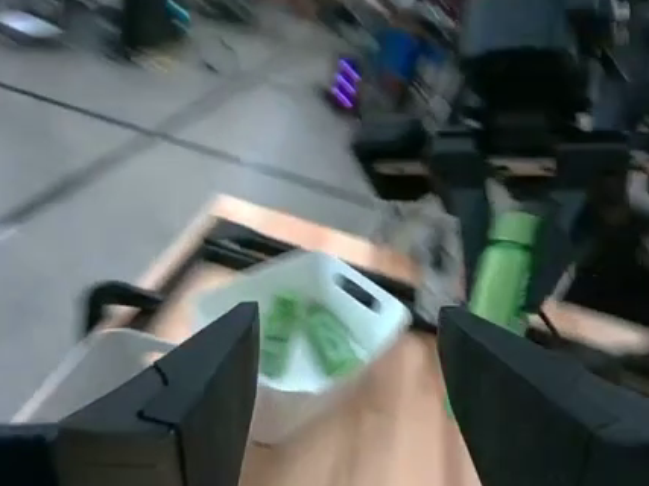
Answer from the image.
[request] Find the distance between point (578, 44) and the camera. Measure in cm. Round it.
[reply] approximately 21 centimetres
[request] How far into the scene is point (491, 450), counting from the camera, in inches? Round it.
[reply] approximately 3 inches
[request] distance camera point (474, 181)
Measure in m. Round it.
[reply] approximately 0.26 metres
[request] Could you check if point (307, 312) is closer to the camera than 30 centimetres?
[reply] no
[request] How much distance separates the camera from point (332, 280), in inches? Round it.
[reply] approximately 23 inches
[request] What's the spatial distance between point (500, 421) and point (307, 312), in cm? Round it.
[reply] approximately 49 centimetres
